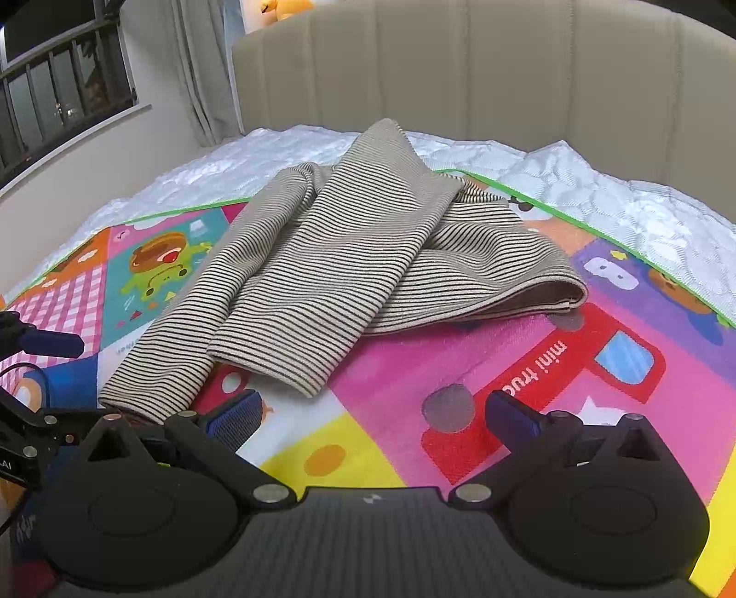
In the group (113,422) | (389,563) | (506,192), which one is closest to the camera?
(389,563)

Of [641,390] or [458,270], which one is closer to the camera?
[641,390]

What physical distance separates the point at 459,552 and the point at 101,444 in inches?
3.39

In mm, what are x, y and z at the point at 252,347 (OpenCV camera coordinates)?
(-74, 20, 199)

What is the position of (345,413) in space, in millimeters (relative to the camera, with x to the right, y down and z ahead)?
(-17, 58, 195)

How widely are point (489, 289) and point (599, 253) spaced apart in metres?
0.14

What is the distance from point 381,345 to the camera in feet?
0.75

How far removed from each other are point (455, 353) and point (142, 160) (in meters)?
1.80

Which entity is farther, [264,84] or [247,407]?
[264,84]

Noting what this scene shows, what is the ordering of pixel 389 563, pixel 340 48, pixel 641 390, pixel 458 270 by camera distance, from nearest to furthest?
1. pixel 389 563
2. pixel 641 390
3. pixel 458 270
4. pixel 340 48

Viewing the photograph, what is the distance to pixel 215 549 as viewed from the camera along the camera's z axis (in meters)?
0.04

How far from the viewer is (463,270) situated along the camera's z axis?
0.798ft

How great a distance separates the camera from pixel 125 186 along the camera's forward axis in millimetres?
1271

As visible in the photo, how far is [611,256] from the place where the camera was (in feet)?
0.84

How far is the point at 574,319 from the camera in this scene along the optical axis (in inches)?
7.81

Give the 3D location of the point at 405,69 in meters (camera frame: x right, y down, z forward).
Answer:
(0.062, -0.471, 0.534)

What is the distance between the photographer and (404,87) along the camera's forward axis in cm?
56.3

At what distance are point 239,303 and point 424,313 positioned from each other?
0.416 feet

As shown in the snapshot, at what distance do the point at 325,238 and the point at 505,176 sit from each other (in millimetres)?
294

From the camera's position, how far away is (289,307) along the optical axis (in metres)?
0.22

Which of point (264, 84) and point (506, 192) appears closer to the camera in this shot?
point (506, 192)

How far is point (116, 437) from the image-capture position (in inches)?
2.65

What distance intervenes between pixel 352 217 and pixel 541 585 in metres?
0.28
